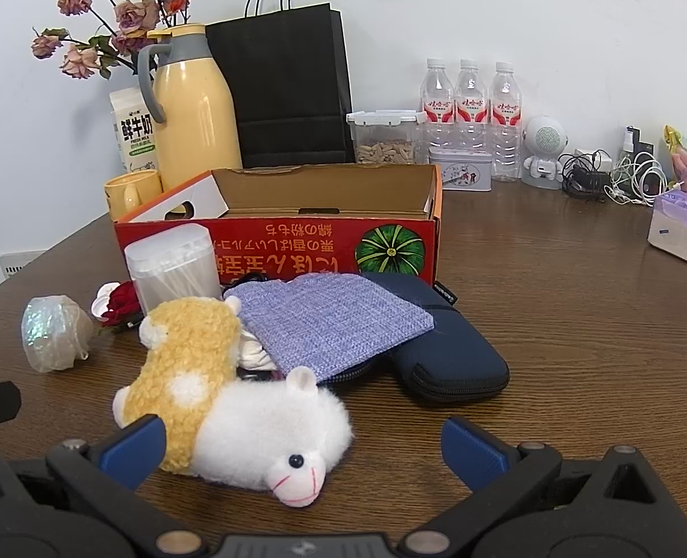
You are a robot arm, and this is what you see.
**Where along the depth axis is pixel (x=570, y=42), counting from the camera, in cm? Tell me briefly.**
63.8 cm from the camera.

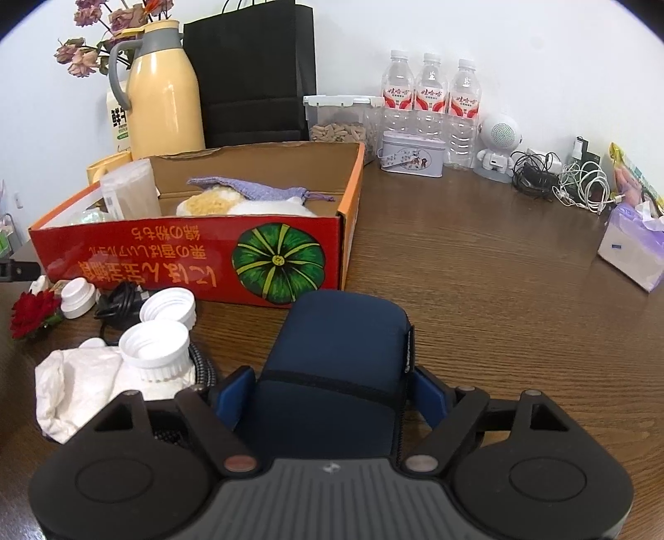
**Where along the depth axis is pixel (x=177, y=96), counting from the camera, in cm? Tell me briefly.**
37.4 cm from the camera.

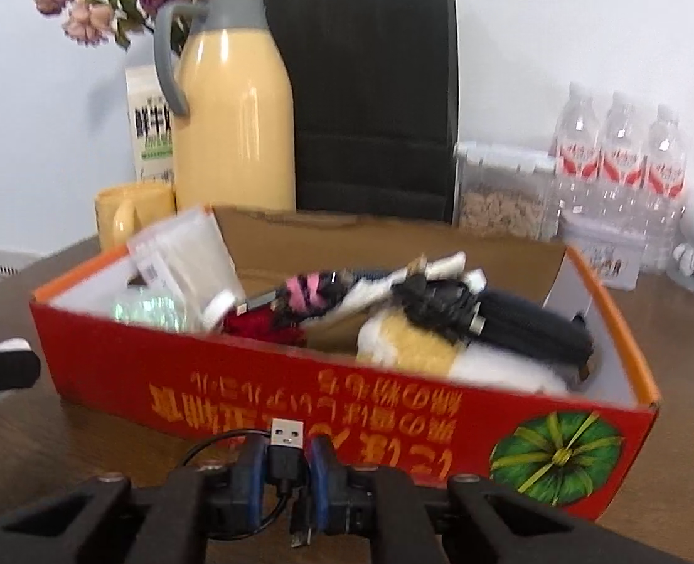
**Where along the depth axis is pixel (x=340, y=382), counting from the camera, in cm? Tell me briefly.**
18.7 cm from the camera.

